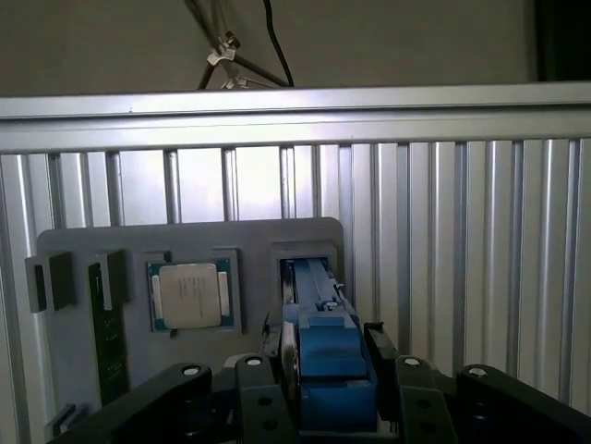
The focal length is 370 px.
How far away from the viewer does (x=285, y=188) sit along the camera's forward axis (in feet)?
0.821

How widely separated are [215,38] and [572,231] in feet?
2.151

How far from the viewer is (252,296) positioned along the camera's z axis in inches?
9.56

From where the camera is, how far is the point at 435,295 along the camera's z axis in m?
0.258

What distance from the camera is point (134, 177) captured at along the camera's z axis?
247 millimetres

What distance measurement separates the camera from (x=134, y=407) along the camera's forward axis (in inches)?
3.45

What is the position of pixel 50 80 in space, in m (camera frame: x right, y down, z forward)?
(-0.691, -0.415, 1.021)

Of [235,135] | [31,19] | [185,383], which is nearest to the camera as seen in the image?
[185,383]

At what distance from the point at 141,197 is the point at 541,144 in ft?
0.915

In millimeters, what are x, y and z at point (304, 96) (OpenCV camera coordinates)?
(6, -88, 246)

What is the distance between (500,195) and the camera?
0.834ft

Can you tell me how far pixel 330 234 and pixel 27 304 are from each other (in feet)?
0.711

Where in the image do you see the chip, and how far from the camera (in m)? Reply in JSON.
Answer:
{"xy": [192, 294], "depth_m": 0.232}

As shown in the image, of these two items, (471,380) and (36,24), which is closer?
(471,380)

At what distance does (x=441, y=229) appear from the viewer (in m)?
0.255

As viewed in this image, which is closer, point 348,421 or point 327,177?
point 348,421

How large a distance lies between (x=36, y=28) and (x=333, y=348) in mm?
1302

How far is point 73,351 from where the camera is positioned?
0.247m
